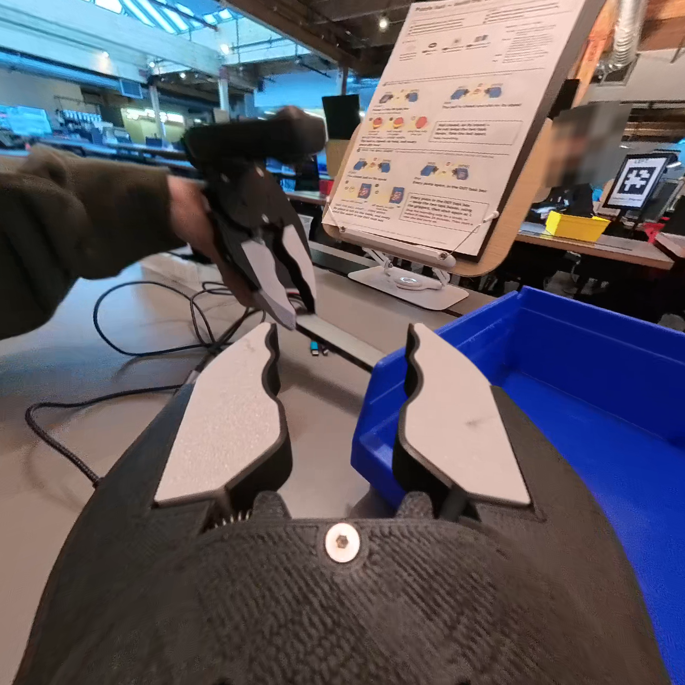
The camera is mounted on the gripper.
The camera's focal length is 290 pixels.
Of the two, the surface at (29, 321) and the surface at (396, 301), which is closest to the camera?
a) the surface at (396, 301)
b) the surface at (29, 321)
b)
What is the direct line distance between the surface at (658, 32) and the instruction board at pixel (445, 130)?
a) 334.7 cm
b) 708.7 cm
b)
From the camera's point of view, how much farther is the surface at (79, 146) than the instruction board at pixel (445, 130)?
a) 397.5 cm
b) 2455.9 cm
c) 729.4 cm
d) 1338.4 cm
a)
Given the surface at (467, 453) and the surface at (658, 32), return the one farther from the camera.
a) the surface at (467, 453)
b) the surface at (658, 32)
b)
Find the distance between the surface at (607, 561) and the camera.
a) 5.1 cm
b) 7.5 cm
a)
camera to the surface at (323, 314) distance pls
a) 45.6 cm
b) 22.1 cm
a)
